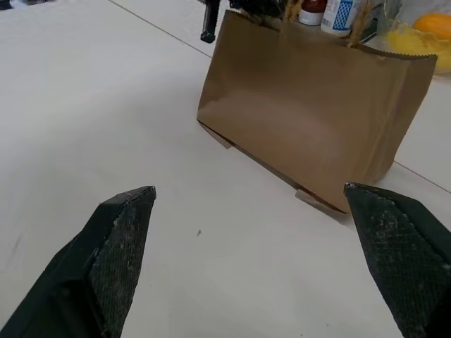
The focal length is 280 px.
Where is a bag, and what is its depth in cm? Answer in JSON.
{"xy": [309, 105], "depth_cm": 25.5}
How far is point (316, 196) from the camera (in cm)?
27.6
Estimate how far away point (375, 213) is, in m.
0.08
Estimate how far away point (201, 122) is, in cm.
34.1
